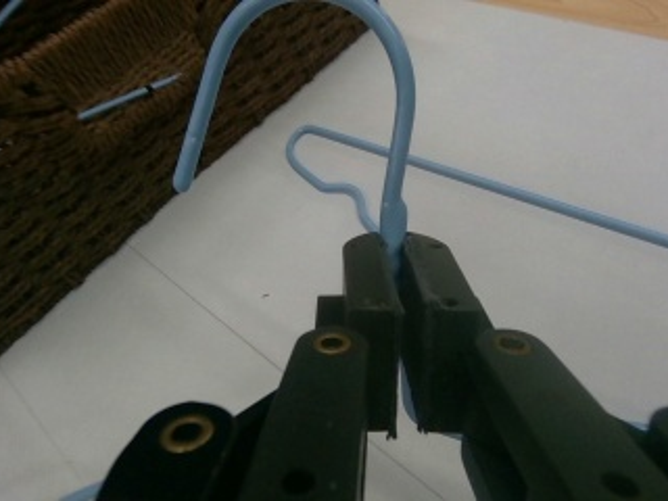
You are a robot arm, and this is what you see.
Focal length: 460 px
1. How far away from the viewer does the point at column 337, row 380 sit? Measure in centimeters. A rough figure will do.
~6 centimeters.
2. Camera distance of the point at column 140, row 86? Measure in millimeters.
~238 millimeters.
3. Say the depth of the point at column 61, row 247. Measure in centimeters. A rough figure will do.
~25 centimeters.
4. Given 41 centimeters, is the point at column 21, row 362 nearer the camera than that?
Yes.
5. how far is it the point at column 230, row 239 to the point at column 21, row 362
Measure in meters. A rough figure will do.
~0.13 meters.
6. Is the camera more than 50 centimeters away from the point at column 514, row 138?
No.
